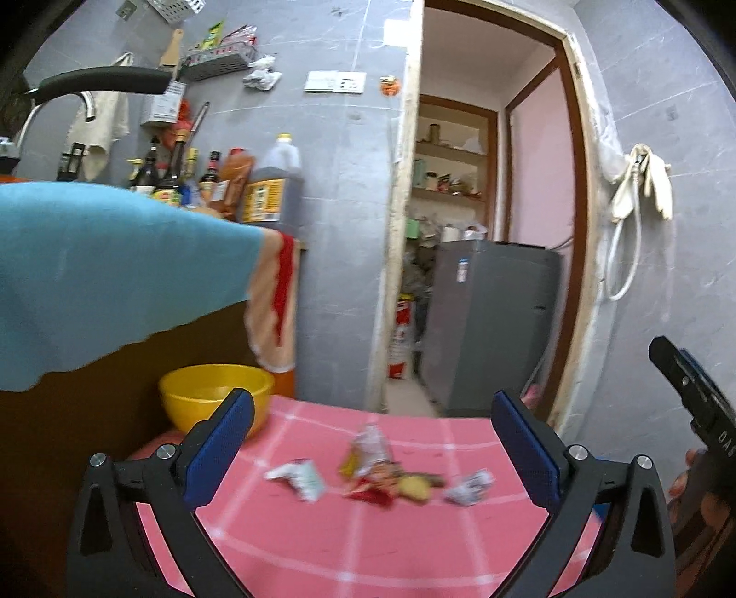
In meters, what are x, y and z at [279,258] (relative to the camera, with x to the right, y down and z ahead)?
(-0.158, -0.088, 0.472)

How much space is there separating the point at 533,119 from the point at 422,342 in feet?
5.235

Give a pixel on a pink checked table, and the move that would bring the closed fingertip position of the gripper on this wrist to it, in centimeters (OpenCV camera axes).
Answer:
(359, 543), offset (-0.8, 15.3, 3.8)

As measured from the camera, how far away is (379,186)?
2.209 feet

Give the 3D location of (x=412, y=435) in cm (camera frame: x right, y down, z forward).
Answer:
(5.7, 16.7, 34.3)

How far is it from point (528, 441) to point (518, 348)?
4.059 feet

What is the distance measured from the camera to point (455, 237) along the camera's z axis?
1.844 metres

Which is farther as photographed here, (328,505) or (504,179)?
(504,179)

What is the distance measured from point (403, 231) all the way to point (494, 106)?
1.908 meters

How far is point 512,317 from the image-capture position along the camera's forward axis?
3.639ft

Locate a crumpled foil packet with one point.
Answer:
(370, 448)

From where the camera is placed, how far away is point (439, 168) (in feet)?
6.172

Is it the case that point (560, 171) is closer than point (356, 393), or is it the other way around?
point (356, 393)

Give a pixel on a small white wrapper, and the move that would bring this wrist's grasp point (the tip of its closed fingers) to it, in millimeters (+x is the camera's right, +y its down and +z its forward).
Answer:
(469, 485), offset (100, 141, 98)

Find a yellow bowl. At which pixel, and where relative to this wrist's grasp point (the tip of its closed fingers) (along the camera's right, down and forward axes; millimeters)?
[216,391], offset (-202, 73, 191)

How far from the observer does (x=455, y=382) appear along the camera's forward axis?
1.150 m

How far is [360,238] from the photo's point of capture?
0.696 m

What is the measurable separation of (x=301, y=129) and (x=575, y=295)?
3.373 feet

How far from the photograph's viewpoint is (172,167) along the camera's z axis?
47.2 cm

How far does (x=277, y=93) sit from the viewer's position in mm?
610

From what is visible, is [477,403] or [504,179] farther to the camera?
[504,179]
